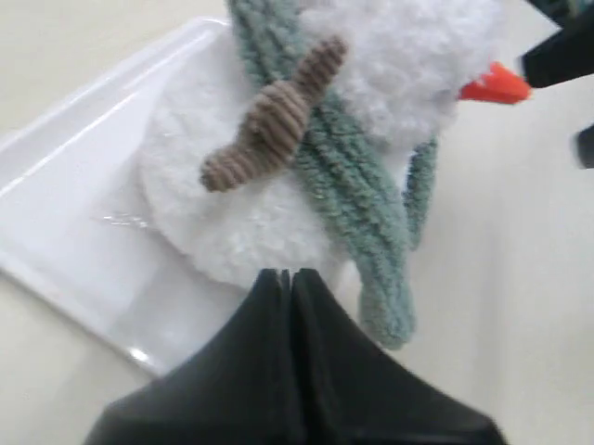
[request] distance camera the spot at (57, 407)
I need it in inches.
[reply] 8
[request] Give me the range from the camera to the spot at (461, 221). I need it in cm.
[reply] 39
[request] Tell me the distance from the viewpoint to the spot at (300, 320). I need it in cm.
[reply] 9
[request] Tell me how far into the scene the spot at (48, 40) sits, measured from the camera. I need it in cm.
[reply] 30
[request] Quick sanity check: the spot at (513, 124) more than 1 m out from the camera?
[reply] No
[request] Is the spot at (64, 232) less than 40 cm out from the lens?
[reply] Yes
